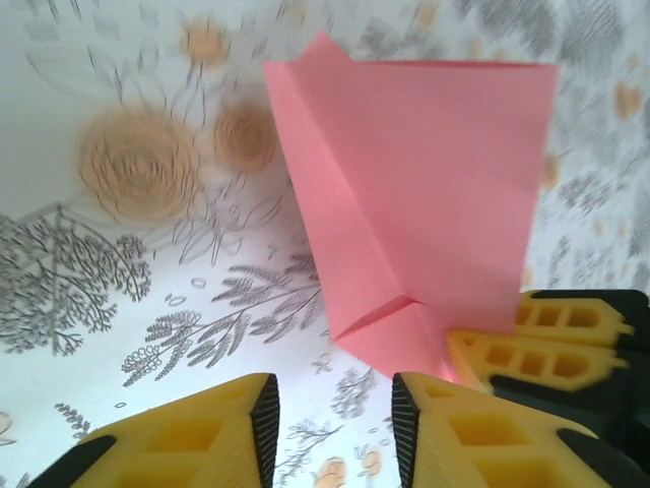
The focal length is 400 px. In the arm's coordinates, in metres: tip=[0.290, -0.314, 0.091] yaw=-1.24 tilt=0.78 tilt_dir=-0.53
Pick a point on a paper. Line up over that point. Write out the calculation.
Paper: at (413, 157)
Spot straight below the gripper: (216, 336)
Gap right in the picture ≈ 0.039 m
Gap up in the picture ≈ 0.063 m
Picture right, in the arm's axes = (cos(yaw), sin(yaw)) = (cos(-1.24), sin(-1.24)) = (0.325, -0.946)
Picture up, in the arm's axes = (-sin(yaw), cos(yaw)) = (0.946, 0.325)
Move = gap right × picture right + gap up × picture up = 0.039 × (0.325, -0.946) + 0.063 × (0.946, 0.325) = (0.072, -0.016) m
New position = tip + move = (0.290, -0.314) + (0.072, -0.016) = (0.362, -0.330) m
Length of the move = √(0.072² + (-0.016)²) = 0.074 m
Already lined up (within 0.02 m)? 0.074 ≥ 0.02, so no
